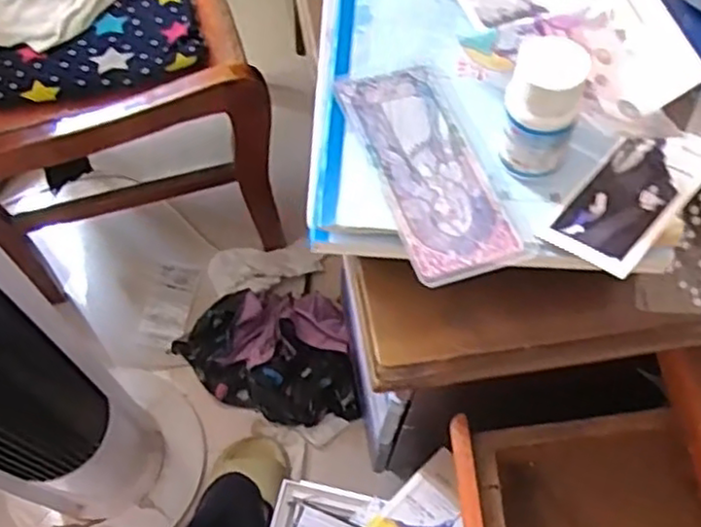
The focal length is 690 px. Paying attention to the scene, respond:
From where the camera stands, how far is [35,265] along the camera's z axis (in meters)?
1.111

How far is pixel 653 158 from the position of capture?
348 millimetres

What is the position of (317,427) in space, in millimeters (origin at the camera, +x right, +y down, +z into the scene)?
(-55, 271, 1112)

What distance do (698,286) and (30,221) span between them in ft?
3.059

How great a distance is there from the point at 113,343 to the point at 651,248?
1.247 meters

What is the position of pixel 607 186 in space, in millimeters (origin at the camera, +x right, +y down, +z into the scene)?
(127, -37, 345)

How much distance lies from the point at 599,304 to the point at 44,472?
2.326 feet

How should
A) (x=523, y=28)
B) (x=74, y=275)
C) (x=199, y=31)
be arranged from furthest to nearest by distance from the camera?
(x=74, y=275), (x=199, y=31), (x=523, y=28)

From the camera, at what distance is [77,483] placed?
0.982 m

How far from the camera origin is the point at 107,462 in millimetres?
990

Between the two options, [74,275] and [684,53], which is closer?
[684,53]

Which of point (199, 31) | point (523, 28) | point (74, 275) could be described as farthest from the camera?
point (74, 275)

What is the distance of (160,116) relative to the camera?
2.948 feet

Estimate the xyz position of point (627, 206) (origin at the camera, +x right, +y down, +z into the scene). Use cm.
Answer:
(13.4, -2.7, 33.5)

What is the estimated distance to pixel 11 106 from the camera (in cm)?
87.7

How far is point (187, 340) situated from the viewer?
116.1 cm

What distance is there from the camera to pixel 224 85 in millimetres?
877

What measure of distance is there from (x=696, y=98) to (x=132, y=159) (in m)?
1.166

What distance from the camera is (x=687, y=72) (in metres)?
0.348

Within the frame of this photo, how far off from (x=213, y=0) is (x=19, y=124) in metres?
0.302

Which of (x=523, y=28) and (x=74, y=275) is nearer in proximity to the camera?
(x=523, y=28)

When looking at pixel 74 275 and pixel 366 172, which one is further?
pixel 74 275

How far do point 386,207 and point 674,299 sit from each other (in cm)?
16.6
